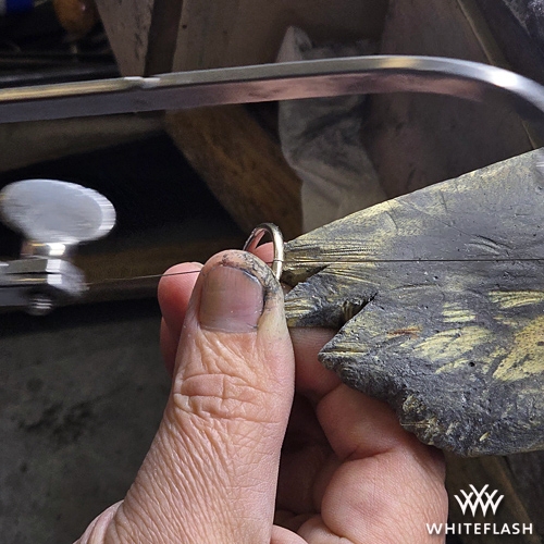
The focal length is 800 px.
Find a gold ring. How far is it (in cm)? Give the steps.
Location: (274, 242)
Endpoints: (257, 225), (281, 276)
Apparent span = √((281 − 257)² + (276 − 225)²) = 56 px
Actual span ≈ 1.4 cm
Distance from the camera = focal length × actual span / apparent span = 800 × 1.4 / 56 = 20.0 cm
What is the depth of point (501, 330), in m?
0.19
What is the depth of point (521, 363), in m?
0.18
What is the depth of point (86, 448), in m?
0.24
